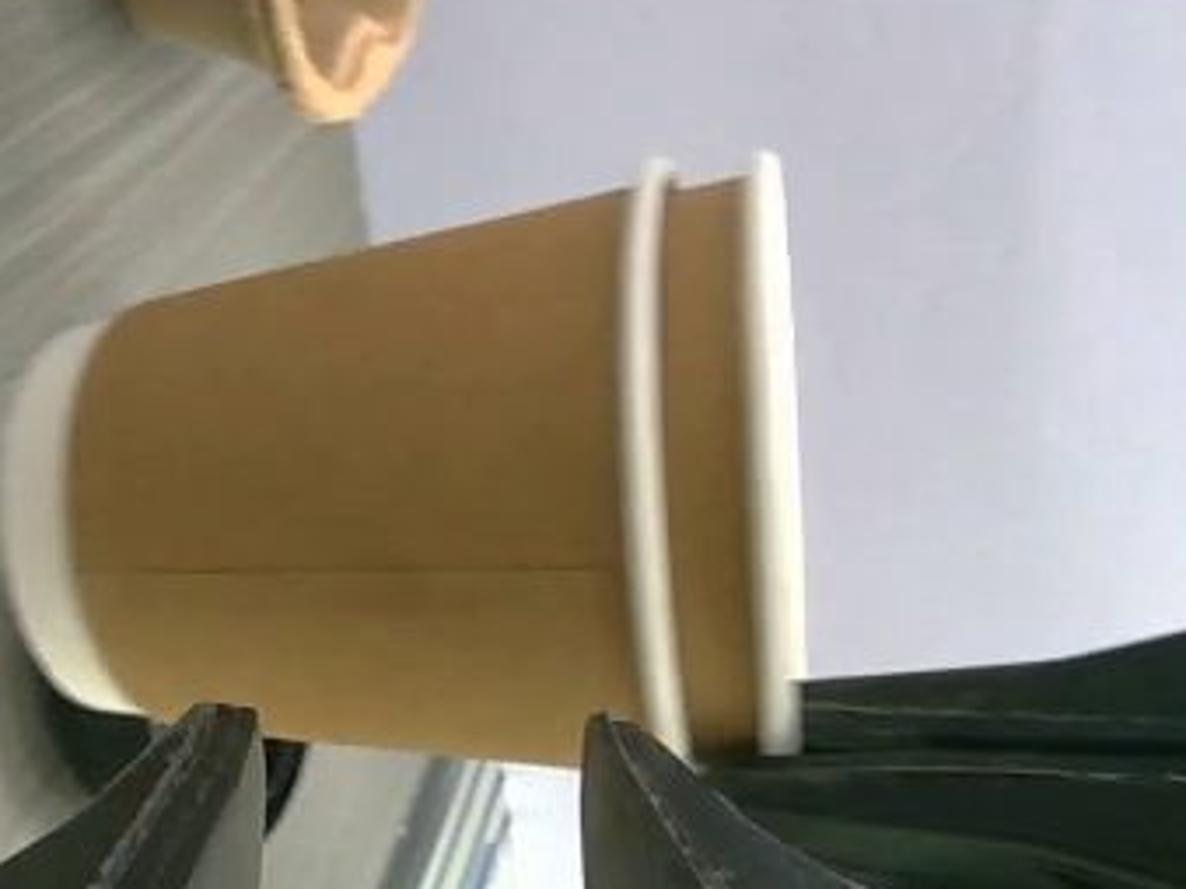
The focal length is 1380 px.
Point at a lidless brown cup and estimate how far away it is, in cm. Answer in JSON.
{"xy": [456, 491], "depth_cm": 15.9}
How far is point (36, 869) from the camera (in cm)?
9.8
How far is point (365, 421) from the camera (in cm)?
16.5
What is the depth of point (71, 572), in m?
0.185
